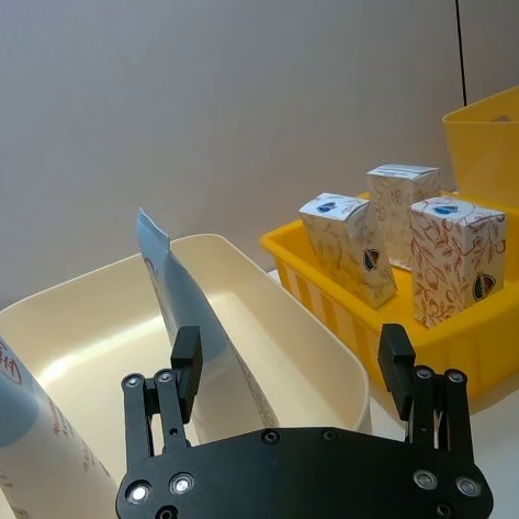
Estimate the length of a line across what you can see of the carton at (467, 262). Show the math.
True size ≈ 6.5 cm
Endpoints: (413, 262), (504, 262)
Apparent size = 504 - 413 = 91 px
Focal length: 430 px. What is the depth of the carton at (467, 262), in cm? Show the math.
Depth = focal length × true size / apparent size = 430 × 6.5 / 91 = 30.7 cm
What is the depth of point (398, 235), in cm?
42.9
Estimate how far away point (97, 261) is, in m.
0.454
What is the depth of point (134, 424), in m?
0.147
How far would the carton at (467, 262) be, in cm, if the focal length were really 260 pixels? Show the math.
Depth = focal length × true size / apparent size = 260 × 6.5 / 91 = 18.6 cm
